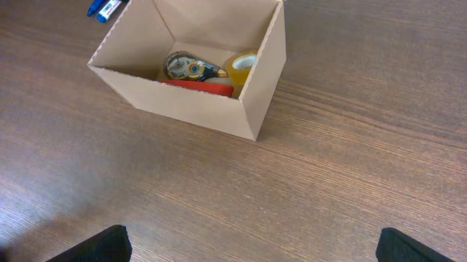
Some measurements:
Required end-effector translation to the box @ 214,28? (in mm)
58 to the left, 67 up, 324 forward
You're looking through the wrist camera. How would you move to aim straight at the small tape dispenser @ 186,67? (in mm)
102 to the left, 14 up
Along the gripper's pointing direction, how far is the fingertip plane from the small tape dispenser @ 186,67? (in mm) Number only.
323
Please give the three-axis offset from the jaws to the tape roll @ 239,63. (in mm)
23 to the left, 22 up, 306 forward
